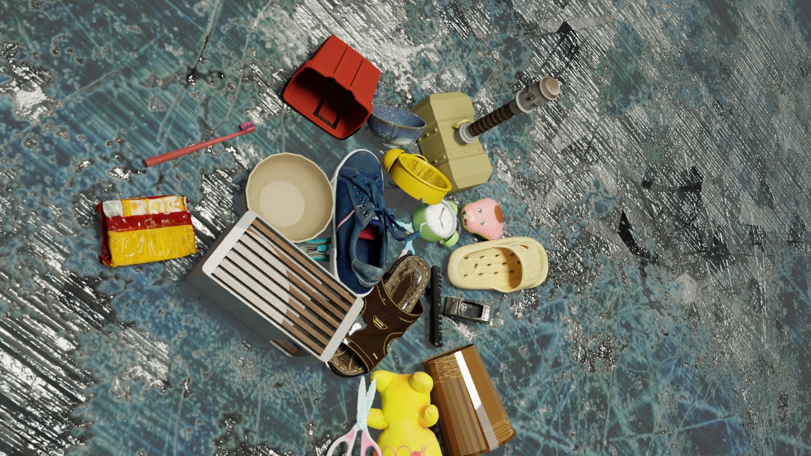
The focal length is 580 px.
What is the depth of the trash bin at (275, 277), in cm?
89.5
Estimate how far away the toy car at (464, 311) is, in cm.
111.1
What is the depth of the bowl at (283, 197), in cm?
96.9
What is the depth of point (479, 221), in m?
1.15
